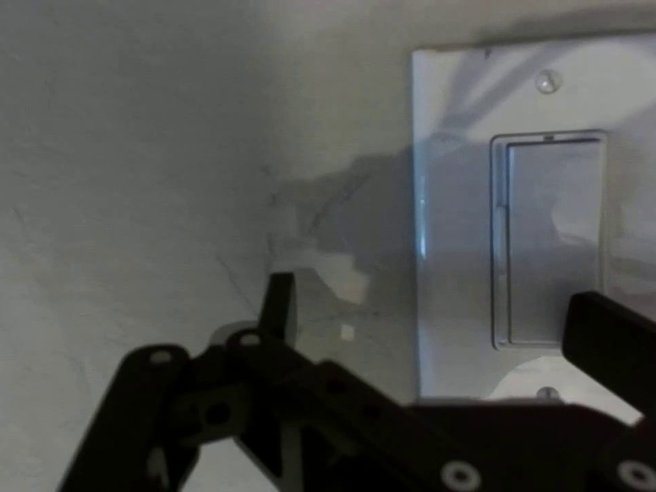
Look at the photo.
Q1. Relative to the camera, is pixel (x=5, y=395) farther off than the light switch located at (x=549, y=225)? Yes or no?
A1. yes

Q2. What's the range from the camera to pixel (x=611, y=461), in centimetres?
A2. 7.2 cm

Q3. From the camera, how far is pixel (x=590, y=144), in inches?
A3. 5.7 in

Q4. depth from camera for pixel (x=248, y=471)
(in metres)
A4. 0.182 m

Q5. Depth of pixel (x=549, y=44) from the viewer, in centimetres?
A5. 14.9 cm

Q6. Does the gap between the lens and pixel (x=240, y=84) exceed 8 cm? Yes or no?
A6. yes

